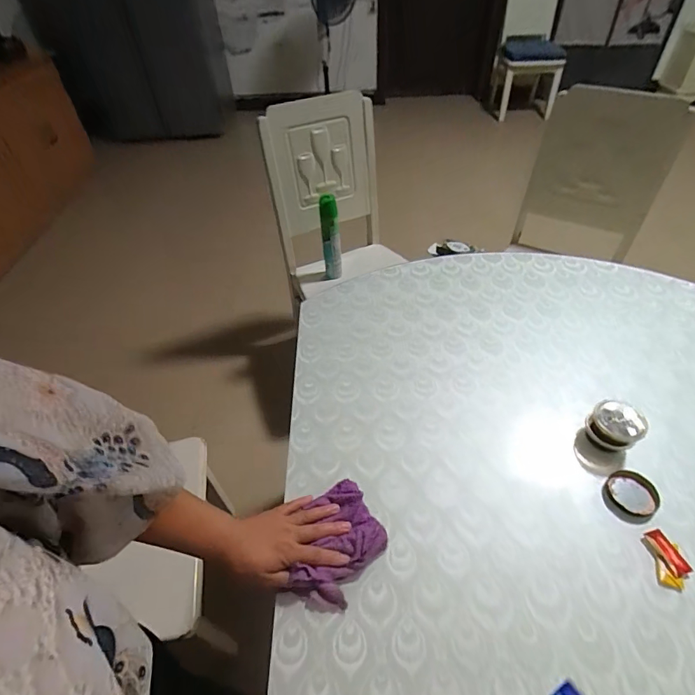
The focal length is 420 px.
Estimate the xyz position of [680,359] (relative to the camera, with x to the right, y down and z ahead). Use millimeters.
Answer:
(599, 22, 755)

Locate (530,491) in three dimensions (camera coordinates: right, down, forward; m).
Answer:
(0.263, 0.206, 0.603)

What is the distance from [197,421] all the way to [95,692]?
1213mm

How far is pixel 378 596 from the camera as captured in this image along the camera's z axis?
52.2 cm

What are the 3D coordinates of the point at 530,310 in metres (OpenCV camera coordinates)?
(0.381, -0.076, 0.874)

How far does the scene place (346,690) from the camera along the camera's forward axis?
18.08 inches

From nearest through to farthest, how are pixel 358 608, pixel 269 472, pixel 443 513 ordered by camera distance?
pixel 358 608 < pixel 443 513 < pixel 269 472

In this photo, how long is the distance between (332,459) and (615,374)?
523 millimetres

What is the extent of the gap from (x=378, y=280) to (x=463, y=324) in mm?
215

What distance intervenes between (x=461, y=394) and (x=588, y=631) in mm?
358

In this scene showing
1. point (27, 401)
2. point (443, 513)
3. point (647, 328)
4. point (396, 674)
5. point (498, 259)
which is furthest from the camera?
point (498, 259)

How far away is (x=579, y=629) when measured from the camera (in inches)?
19.45

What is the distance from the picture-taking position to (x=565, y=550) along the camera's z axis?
1.811 ft

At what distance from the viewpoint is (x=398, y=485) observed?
2.023 ft

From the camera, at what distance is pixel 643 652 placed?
47.5cm

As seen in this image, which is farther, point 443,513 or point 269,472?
point 269,472

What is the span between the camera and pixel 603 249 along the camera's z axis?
147.3cm

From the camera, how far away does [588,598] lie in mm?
516

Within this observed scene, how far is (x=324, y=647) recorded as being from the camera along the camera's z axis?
48.6 cm

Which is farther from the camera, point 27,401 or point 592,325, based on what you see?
point 592,325

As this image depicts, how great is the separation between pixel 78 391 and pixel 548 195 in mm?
1504

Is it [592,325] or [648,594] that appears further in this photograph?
[592,325]

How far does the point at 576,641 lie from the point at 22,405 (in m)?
0.60
